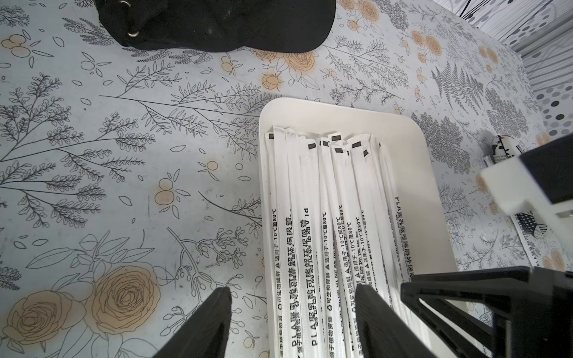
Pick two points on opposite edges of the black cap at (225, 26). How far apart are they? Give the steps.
Actual span ≈ 22.2 cm
Opposite edges: (104, 26), (331, 26)
Span in pixels = 331 − 104 = 227 px
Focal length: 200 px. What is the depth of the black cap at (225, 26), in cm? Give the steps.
Depth = focal length × actual span / span in pixels = 200 × 22.2 / 227 = 19.6 cm
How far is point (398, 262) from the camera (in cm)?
21.0
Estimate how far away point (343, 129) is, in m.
0.212
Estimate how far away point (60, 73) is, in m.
0.145
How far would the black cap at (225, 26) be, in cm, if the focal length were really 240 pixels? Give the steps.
Depth = focal length × actual span / span in pixels = 240 × 22.2 / 227 = 23.5 cm
